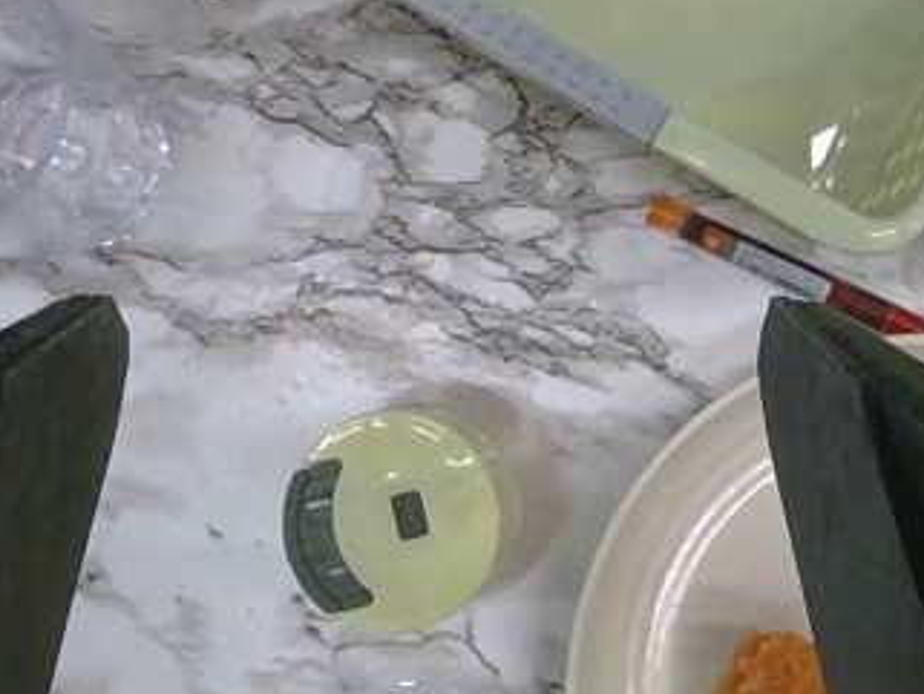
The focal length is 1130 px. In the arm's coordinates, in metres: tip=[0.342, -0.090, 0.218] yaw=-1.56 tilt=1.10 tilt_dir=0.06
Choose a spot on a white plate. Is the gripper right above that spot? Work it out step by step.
White plate: at (695, 560)
Where the gripper would land: (529, 394)
Gap right in the picture ~ 0.048 m
Gap up in the picture ~ -0.049 m
Picture right, in the arm's axes = (cos(yaw), sin(yaw)) = (cos(-1.56), sin(-1.56)) = (0.011, -1.000)
Picture up, in the arm's axes = (-sin(yaw), cos(yaw)) = (1.000, 0.011)
Move = gap right * picture right + gap up * picture up = 0.048 * (0.011, -1.000) + (-0.049) * (1.000, 0.011) = (-0.048, -0.049) m
New position = tip + move = (0.342, -0.090) + (-0.048, -0.049) = (0.294, -0.139) m
Length of the move = sqrt((-0.048)**2 + (-0.049)**2) = 0.069 m
Lined up (within 0.02 m)? 0.069 >= 0.02, so no
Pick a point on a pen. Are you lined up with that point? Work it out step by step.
Pen: at (732, 243)
Where the gripper would land: (529, 394)
Gap right in the picture ~ 0.061 m
Gap up in the picture ~ 0.044 m
Picture right, in the arm's axes = (cos(yaw), sin(yaw)) = (cos(-1.56), sin(-1.56)) = (0.011, -1.000)
Picture up, in the arm's axes = (-sin(yaw), cos(yaw)) = (1.000, 0.011)
Move = gap right * picture right + gap up * picture up = 0.061 * (0.011, -1.000) + 0.044 * (1.000, 0.011) = (0.045, -0.061) m
New position = tip + move = (0.342, -0.090) + (0.045, -0.061) = (0.387, -0.151) m
Length of the move = sqrt(0.045**2 + (-0.061)**2) = 0.076 m
Lined up (within 0.02 m)? 0.076 >= 0.02, so no
